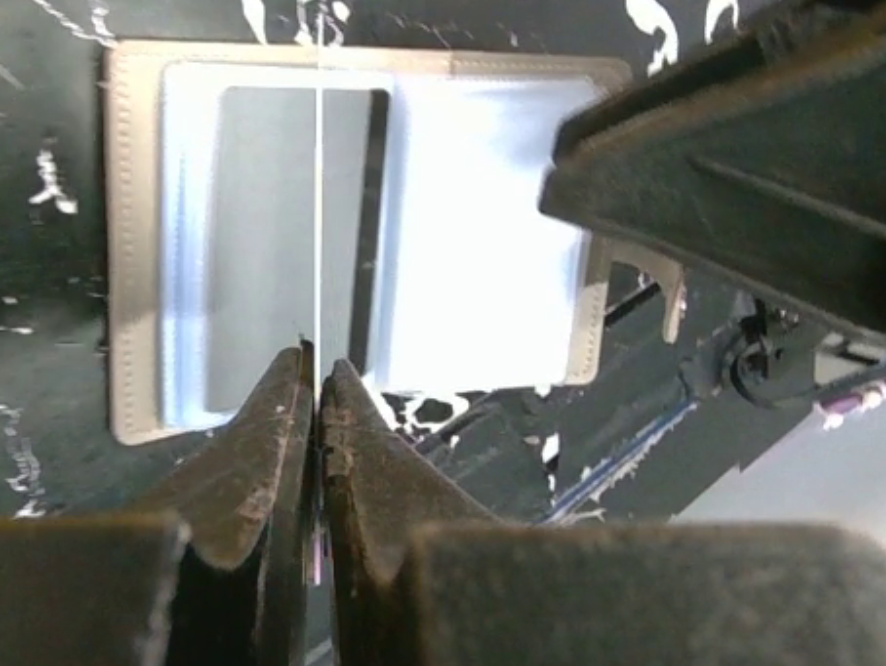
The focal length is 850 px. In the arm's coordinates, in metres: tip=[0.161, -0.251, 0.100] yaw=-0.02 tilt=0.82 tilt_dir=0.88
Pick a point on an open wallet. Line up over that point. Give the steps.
Open wallet: at (481, 249)
Where the gripper would land: (145, 267)
Offset right in the image: about 0.101 m
Offset up in the image: about -0.007 m, ignoring height (the point only appears above the landing spot because of the viewpoint)
Image right, in the arm's axes = (cos(yaw), sin(yaw)) = (cos(-0.02), sin(-0.02)) = (1.000, -0.020)
Image up, in the arm's axes = (-sin(yaw), cos(yaw)) = (0.020, 1.000)
Move = offset right * image right + offset up * image up = 0.101 * (1.000, -0.020) + (-0.007) * (0.020, 1.000) = (0.101, -0.009) m
Target = tip + move = (0.161, -0.251) + (0.101, -0.009) = (0.262, -0.260) m
Length of the move = sqrt(0.101^2 + (-0.009)^2) = 0.101 m
Lined up before moving (within 0.02 m)? 0.101 >= 0.02, so no
